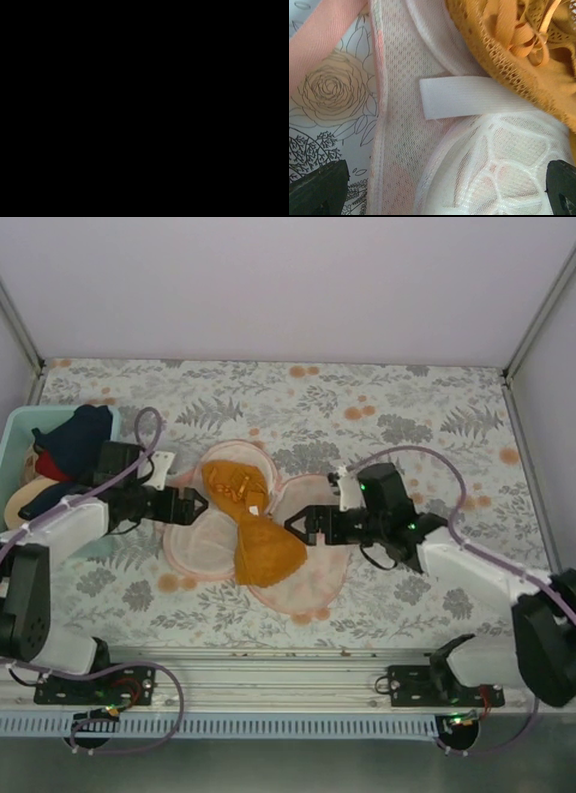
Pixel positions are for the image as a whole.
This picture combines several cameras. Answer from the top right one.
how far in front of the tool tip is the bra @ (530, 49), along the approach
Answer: Close to 5.8 cm.
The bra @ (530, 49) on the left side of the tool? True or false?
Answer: False.
